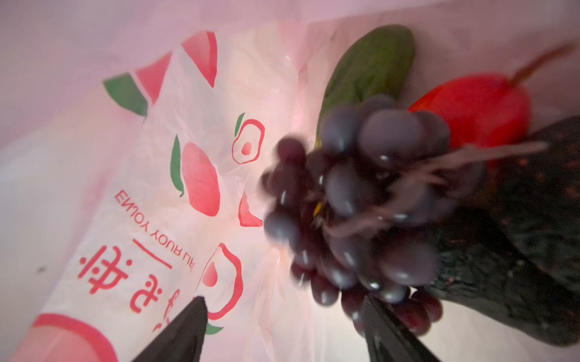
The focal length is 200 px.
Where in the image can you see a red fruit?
(470, 109)

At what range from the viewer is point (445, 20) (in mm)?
100

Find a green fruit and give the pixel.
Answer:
(370,68)

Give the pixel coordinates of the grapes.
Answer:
(361, 204)

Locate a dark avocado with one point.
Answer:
(517,234)

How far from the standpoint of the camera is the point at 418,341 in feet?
0.212

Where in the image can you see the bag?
[188, 157]

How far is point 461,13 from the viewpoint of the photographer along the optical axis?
94 mm

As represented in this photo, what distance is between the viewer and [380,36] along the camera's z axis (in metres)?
0.120

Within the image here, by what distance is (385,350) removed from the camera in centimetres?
7.4

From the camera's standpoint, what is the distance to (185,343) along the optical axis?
0.239 ft

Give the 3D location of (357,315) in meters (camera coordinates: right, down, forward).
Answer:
(0.035, 0.056, 0.098)

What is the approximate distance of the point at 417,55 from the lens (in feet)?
0.379

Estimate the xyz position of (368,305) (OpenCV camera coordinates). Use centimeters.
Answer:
(3.5, 4.5, 8.5)

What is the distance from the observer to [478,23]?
91mm
